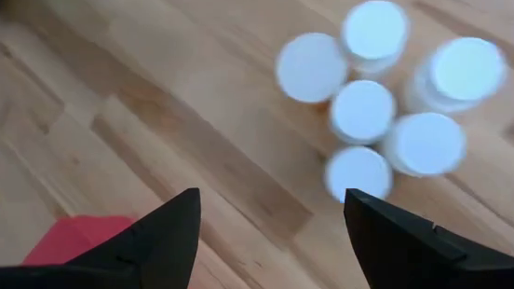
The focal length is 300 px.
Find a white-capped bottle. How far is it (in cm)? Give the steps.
Position in the image: (424, 144)
Edges: (424, 113), (424, 176)
Apparent size = 176 - 113 = 63 px
Real size ≈ 3.6 cm
Depth = focal length · real size / apparent size = 300 · 3.6 / 63 = 17.1 cm
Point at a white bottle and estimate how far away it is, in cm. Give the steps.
Position in the image: (374, 34)
Edges: (361, 4), (391, 65)
Apparent size = √((391 - 361)² + (65 - 4)²) = 68 px
Real size ≈ 4.2 cm
Depth = focal length · real size / apparent size = 300 · 4.2 / 68 = 18.5 cm
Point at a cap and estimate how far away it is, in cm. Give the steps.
Position in the image: (312, 67)
Edges: (296, 37), (324, 101)
Apparent size = √((324 - 296)² + (101 - 37)²) = 70 px
Real size ≈ 4.6 cm
Depth = focal length · real size / apparent size = 300 · 4.6 / 70 = 19.7 cm
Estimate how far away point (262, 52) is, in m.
0.27
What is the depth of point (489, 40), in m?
0.22
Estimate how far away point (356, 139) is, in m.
0.18
